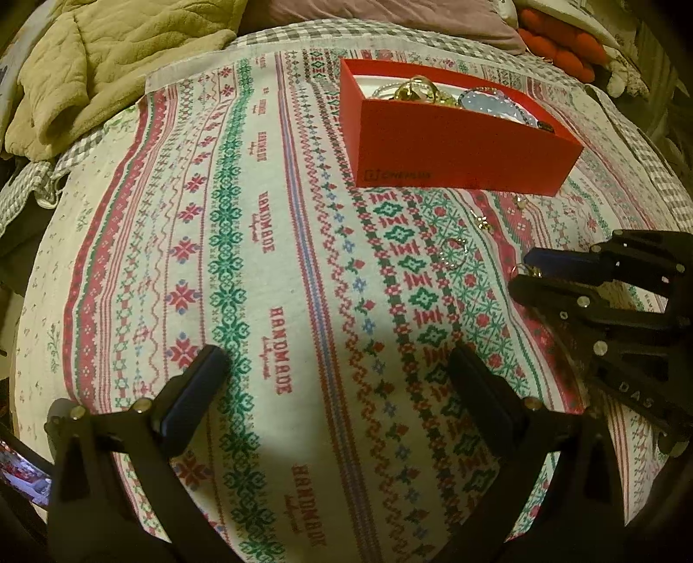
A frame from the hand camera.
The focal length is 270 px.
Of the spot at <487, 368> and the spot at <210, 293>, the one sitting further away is the spot at <210, 293>.
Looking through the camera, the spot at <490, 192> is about 15.6 centimetres away.
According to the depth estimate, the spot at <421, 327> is 11.1 centimetres from the camera.
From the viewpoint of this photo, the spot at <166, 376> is 9.7 centimetres away.
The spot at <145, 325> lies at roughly 11.2 centimetres from the camera.
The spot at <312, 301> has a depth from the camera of 11.8 centimetres.
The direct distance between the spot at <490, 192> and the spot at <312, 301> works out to 14.1 centimetres.
